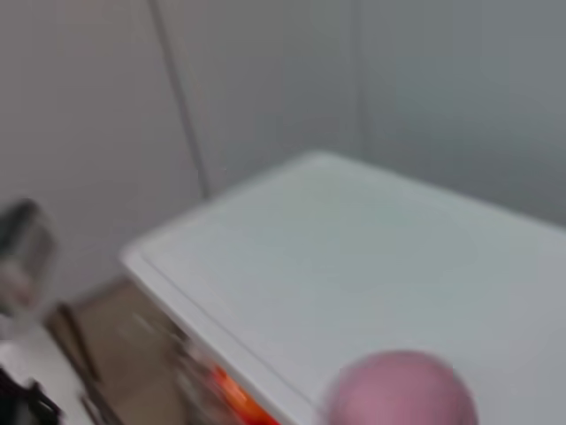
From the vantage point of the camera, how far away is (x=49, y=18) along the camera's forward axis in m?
0.714

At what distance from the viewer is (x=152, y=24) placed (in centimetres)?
80.1

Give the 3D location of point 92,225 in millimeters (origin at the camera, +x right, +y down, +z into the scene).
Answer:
(-285, 29, 893)

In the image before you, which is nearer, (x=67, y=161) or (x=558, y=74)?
(x=558, y=74)

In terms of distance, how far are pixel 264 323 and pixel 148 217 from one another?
61.9 centimetres

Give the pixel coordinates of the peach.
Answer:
[402,390]

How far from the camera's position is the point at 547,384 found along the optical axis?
1.081 feet

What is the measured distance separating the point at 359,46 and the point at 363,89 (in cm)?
5.9

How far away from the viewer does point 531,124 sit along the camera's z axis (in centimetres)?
57.6

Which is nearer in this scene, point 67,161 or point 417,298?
point 417,298

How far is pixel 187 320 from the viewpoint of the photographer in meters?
0.388

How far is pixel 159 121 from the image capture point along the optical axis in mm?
898

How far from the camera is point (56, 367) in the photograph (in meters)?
0.597

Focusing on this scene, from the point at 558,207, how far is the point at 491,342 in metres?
0.306

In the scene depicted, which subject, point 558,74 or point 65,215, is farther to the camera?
point 65,215

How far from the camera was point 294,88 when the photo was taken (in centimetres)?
87.3

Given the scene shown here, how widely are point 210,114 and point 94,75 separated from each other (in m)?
0.196

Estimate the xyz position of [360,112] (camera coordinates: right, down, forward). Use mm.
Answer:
(129, -133, 776)
